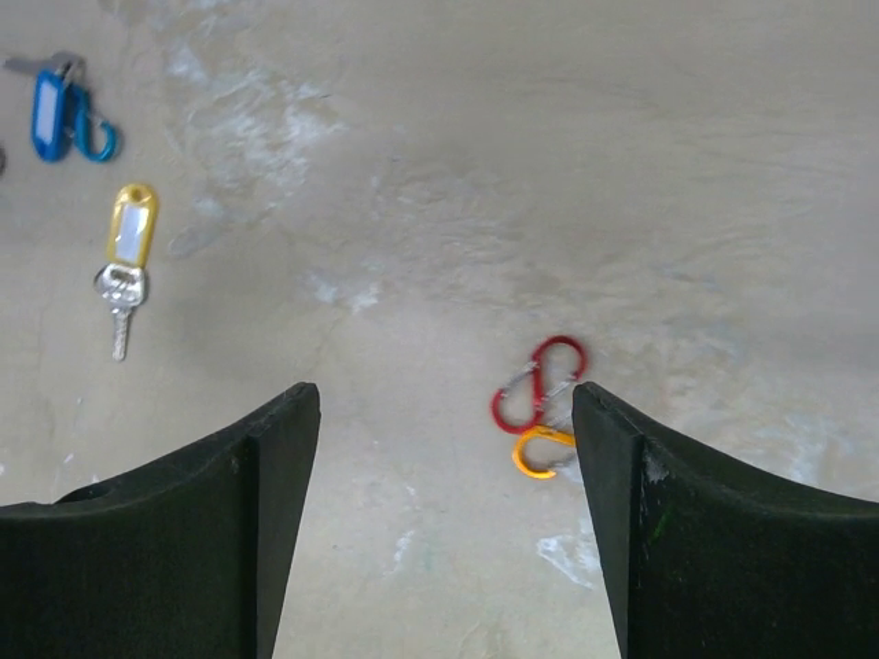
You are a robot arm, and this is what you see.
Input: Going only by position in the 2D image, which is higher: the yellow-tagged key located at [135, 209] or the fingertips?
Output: the yellow-tagged key located at [135, 209]
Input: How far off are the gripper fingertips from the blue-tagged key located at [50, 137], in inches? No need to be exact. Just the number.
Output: 11
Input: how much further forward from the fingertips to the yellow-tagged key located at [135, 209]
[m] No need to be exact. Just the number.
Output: 0.15
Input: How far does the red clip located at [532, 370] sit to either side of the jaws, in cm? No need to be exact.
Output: right 4
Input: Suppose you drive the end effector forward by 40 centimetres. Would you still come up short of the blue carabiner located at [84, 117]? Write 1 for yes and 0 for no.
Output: 0
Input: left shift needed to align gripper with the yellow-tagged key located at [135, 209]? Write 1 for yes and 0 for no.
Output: 1
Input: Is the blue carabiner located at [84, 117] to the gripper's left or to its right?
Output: left
